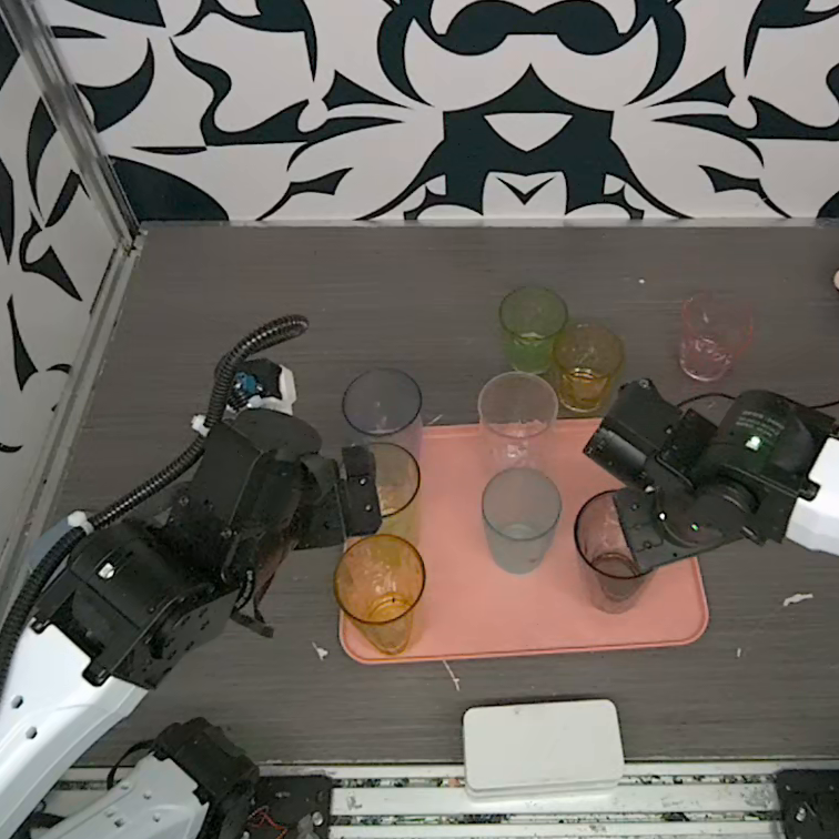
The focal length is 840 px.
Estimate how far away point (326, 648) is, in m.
0.85
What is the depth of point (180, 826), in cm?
61.8
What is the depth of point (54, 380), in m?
1.10
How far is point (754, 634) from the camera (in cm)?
86.5
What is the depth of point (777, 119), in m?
1.16
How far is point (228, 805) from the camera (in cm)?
65.0
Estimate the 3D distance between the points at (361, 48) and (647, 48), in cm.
36.4
